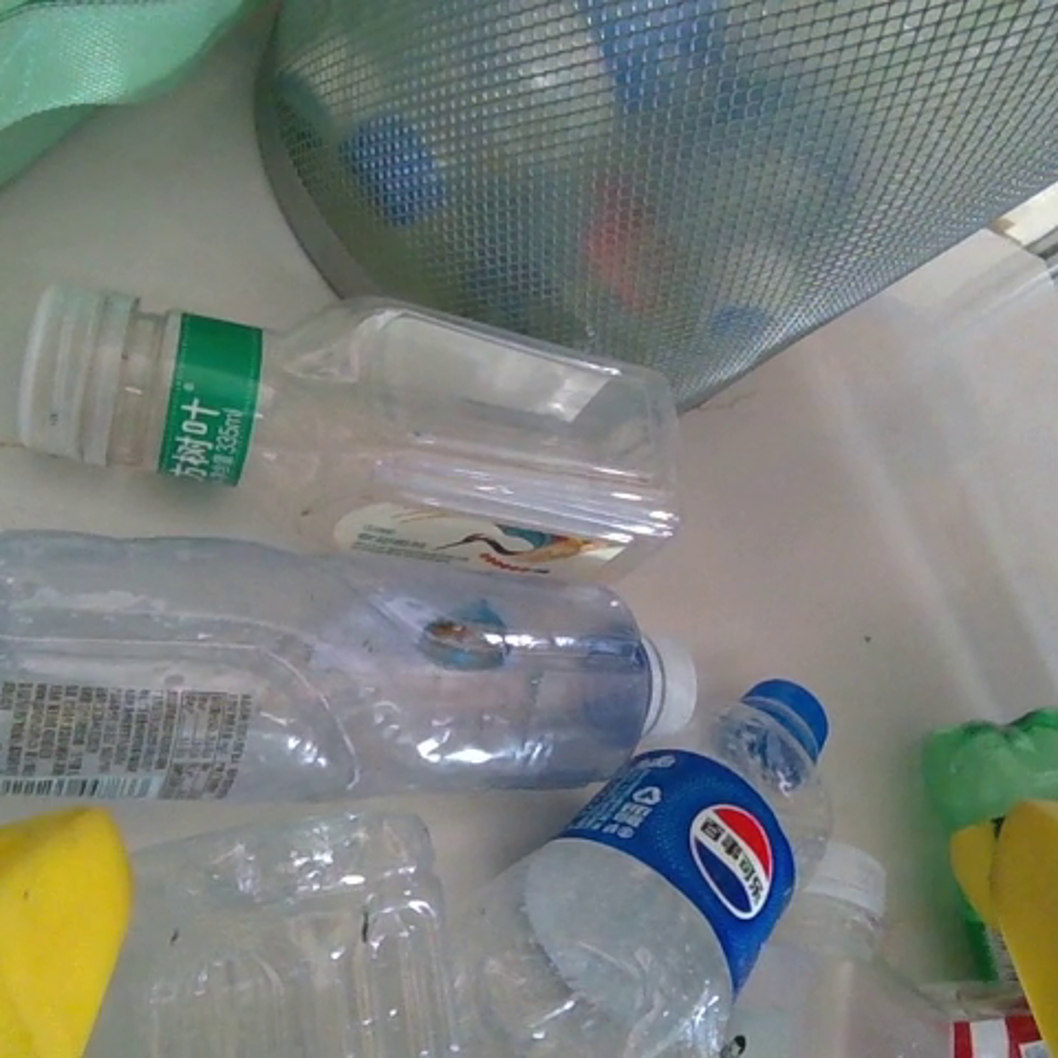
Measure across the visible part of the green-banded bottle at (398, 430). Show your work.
True span: about 16.0 cm
Endpoints: (20, 383), (676, 465)
Apparent span = sqrt((676 - 20)^2 + (465 - 383)^2) = 661 px
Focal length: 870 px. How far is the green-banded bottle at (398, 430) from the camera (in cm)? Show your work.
Depth = focal length * true span / apparent span = 870 * 16.0 / 661 = 21.1 cm
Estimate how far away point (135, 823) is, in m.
0.188
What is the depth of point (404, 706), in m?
0.184
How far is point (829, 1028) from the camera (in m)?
0.233
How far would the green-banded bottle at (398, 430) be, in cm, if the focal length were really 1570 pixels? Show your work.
Depth = focal length * true span / apparent span = 1570 * 16.0 / 661 = 38.0 cm
